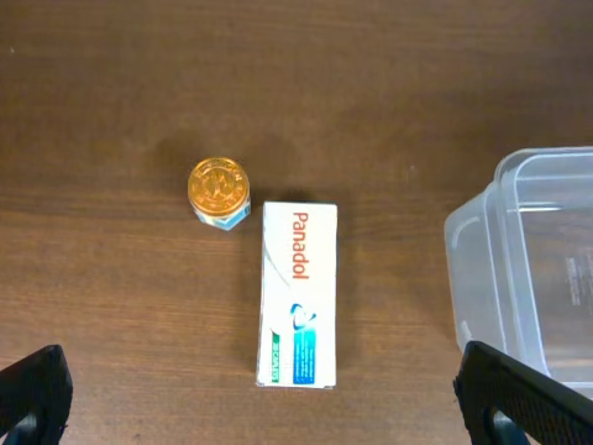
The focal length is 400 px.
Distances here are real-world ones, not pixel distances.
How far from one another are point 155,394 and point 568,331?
0.979ft

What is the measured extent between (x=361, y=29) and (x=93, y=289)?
305 millimetres

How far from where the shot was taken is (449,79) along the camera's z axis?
13.64 inches

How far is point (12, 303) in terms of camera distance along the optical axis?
0.27 metres

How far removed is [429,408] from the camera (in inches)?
11.08

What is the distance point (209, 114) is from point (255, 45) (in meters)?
0.07

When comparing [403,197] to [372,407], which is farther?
[403,197]

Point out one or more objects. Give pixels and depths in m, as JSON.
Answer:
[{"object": "small gold-lidded jar", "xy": [219, 190], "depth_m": 0.253}, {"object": "white Panadol box", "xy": [298, 293], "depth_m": 0.262}]

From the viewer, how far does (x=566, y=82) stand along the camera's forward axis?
1.165ft

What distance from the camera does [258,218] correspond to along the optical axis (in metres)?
0.30

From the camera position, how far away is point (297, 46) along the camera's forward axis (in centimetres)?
34.3

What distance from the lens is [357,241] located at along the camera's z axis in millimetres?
306

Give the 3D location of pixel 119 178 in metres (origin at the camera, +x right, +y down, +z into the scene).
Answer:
(-0.137, -0.034, 0.301)

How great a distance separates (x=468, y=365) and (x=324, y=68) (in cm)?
29.4

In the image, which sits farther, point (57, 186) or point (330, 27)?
point (330, 27)

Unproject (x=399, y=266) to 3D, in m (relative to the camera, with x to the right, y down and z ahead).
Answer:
(0.076, 0.033, 0.304)

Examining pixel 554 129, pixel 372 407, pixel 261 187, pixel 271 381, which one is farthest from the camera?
pixel 554 129

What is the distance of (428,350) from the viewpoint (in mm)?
291
